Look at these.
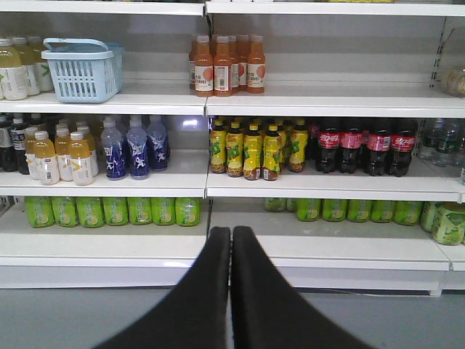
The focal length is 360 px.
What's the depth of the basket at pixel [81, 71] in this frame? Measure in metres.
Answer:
It's 1.09 m away.
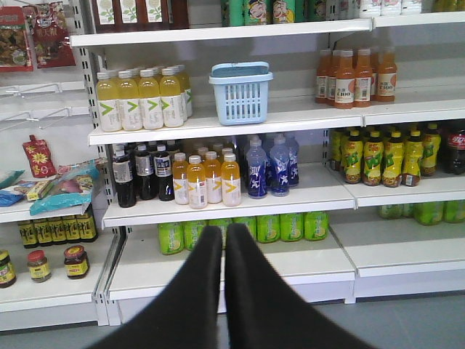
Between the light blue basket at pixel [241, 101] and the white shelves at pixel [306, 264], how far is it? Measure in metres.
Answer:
approx 0.67 m
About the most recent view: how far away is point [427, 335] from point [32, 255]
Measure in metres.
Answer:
About 1.39 m.
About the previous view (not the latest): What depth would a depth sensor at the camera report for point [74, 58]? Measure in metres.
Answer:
I'd say 1.06 m.
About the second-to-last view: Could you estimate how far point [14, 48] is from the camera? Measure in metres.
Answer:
I'd say 1.13 m.
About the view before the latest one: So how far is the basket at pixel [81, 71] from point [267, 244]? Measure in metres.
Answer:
Approximately 0.88 m.
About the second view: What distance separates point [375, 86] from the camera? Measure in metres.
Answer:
It's roughly 1.37 m from the lens.
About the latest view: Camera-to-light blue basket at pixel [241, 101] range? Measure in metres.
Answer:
Roughly 1.12 m from the viewpoint.
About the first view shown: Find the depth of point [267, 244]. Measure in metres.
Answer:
Its depth is about 1.38 m.
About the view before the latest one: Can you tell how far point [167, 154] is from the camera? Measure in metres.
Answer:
It's 1.46 m away.
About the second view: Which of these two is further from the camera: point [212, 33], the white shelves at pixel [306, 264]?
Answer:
It's the white shelves at pixel [306, 264].
